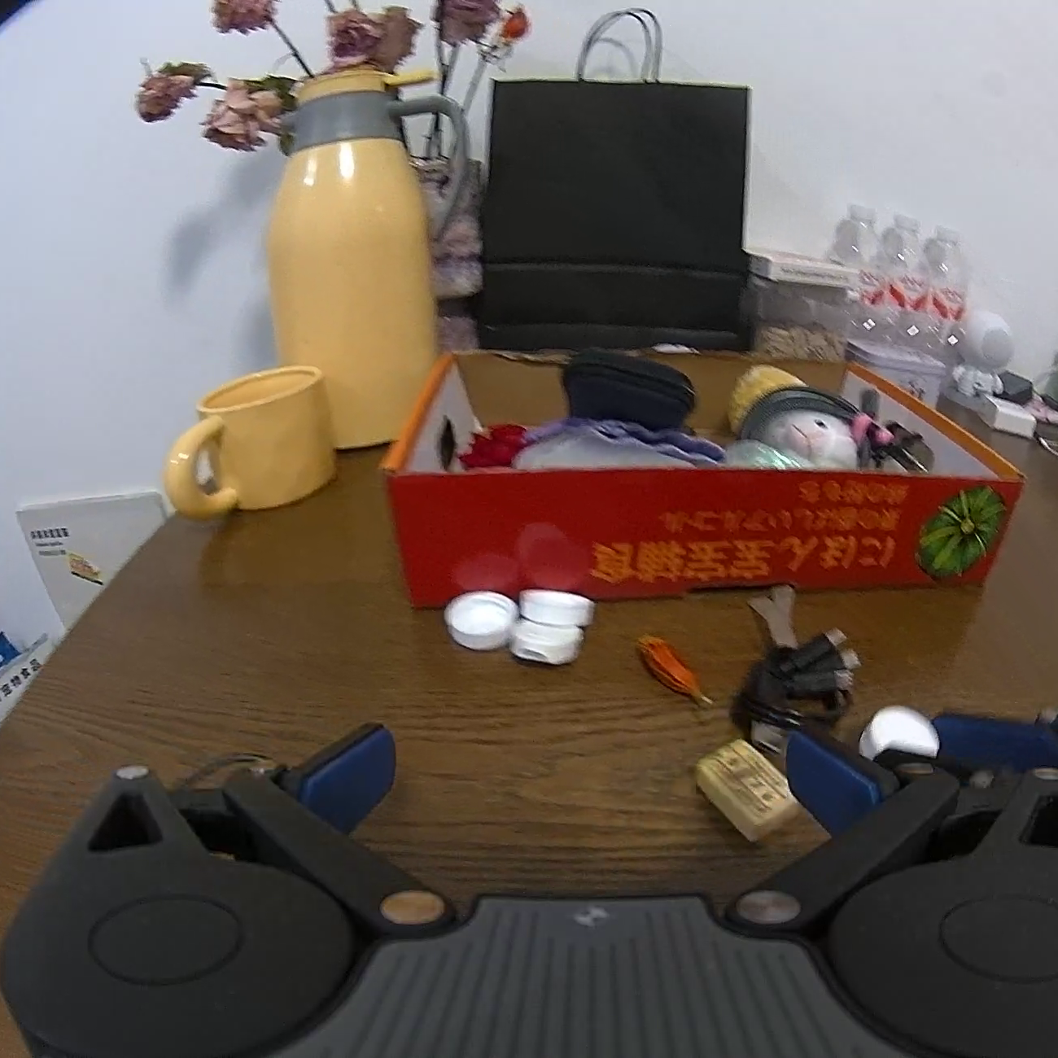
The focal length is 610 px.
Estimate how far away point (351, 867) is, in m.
0.066
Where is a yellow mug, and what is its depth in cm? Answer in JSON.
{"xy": [264, 431], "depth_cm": 33.7}
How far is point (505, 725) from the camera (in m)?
0.221
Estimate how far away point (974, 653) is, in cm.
25.6
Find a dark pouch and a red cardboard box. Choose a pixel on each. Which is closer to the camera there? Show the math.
Dark pouch: pixel (607, 383), depth: about 29.2 cm
Red cardboard box: pixel (602, 534), depth: about 26.0 cm
Depths: 26.0 < 29.2
Closer to the camera: red cardboard box
